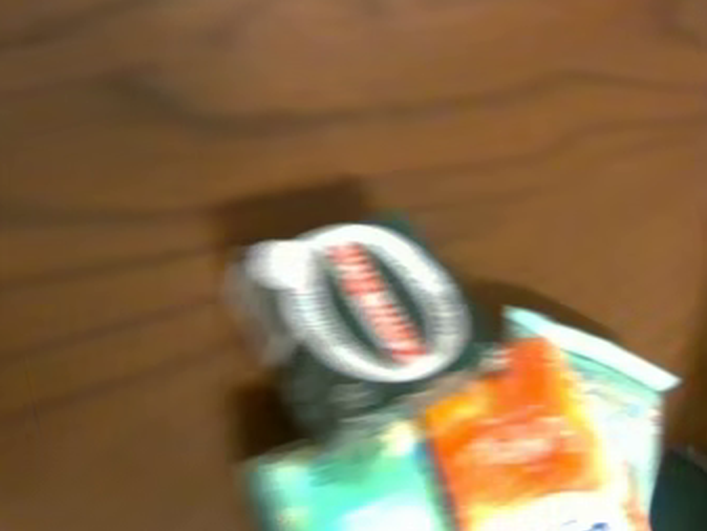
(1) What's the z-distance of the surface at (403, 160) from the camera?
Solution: Approx. 11.1in
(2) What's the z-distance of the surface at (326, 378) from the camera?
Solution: Approx. 7.9in
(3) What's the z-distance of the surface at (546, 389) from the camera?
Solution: Approx. 9.1in
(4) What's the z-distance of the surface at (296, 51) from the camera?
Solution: Approx. 10.3in
